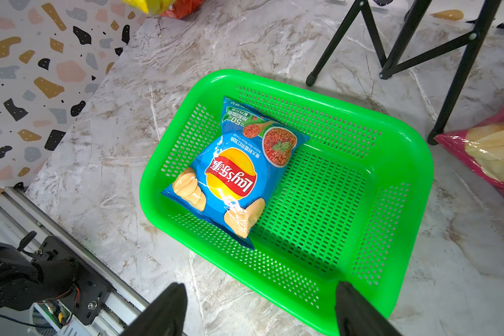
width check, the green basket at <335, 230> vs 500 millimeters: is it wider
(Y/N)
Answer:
N
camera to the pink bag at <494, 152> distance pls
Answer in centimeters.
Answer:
Around 27.2 centimeters
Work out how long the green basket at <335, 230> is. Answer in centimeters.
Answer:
Around 37.6 centimeters
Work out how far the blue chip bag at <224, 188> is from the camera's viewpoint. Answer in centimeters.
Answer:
Around 30.3 centimeters
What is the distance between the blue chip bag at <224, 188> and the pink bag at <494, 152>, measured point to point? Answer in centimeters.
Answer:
Around 37.8 centimeters
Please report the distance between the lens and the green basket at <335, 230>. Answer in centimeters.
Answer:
Around 33.1 centimeters
